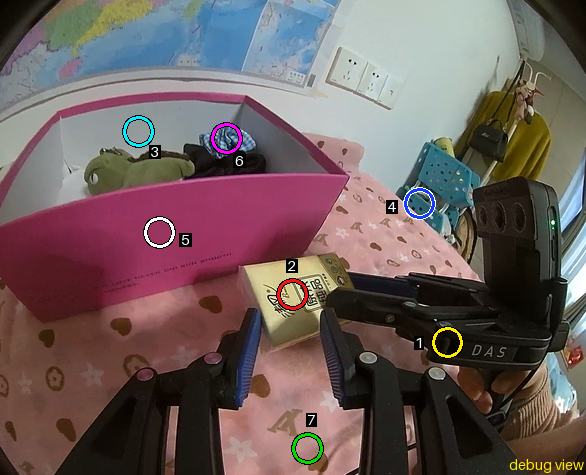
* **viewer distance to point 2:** 133mm.
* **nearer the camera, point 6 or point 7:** Point 7.
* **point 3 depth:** 250mm.
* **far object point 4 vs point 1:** Point 4.
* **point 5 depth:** 126mm.
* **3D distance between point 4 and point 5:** 920mm.
